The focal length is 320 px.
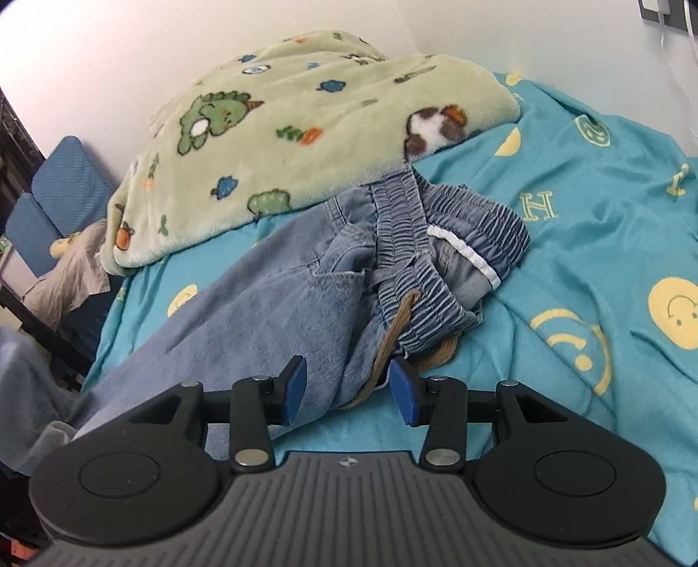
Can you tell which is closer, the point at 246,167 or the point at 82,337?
the point at 246,167

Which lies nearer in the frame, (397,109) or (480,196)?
(480,196)

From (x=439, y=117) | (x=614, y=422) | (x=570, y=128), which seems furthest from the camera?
(x=439, y=117)

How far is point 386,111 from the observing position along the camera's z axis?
42.5 cm

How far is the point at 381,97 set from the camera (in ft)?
1.52

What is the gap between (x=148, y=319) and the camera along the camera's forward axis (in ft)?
1.52

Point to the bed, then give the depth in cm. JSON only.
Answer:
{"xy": [610, 244], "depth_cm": 21.1}

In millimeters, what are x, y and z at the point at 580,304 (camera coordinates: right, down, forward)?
(160, 13, 185)

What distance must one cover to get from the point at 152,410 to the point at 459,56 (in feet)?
3.27

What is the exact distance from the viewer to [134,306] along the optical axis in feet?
1.72

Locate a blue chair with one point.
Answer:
(56, 196)

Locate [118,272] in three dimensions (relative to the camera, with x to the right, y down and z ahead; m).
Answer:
(-0.521, -0.027, 0.595)

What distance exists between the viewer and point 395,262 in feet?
0.81

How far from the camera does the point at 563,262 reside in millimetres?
215

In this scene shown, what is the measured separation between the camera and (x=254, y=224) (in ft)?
1.60

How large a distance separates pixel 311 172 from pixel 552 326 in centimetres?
38.2

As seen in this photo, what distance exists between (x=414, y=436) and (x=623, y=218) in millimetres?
263

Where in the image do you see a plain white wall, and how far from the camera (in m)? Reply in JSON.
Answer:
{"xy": [131, 66], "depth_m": 0.733}

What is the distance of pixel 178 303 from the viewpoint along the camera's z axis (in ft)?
1.46

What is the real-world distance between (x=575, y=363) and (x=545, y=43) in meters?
0.57
